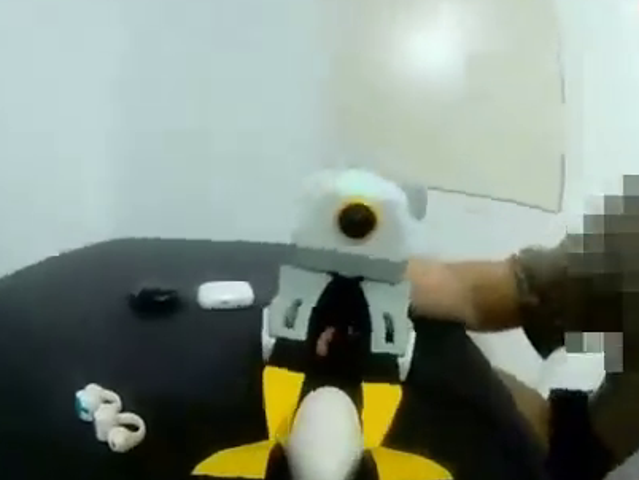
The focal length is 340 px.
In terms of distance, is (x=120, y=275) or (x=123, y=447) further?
(x=120, y=275)

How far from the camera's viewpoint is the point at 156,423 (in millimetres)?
146

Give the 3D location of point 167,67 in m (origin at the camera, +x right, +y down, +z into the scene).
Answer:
(-0.336, -0.401, 0.634)

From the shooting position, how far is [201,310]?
0.312 m

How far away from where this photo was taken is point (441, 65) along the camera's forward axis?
0.639m

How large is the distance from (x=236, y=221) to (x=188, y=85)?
1.087ft

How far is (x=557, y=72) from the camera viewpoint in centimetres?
62.0

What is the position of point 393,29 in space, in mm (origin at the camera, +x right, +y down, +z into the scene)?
(156, -470, 624)

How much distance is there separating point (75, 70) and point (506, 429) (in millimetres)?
811

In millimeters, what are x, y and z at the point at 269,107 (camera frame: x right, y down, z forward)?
(-104, -280, 663)

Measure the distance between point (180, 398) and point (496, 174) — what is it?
0.756 m

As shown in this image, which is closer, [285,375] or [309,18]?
[285,375]

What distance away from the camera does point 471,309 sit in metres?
0.321

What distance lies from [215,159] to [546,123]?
0.778 metres

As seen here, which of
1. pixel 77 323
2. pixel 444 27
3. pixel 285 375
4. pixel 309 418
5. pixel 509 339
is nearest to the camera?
pixel 309 418

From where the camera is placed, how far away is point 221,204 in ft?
2.309

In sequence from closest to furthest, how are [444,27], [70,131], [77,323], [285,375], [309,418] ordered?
1. [309,418]
2. [285,375]
3. [77,323]
4. [70,131]
5. [444,27]

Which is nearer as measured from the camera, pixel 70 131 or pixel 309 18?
pixel 70 131

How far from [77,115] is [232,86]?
33.3cm

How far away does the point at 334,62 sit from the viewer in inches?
25.33

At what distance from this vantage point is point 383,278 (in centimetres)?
21.4

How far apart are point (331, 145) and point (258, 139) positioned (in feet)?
0.497

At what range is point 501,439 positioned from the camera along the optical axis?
14.7 cm
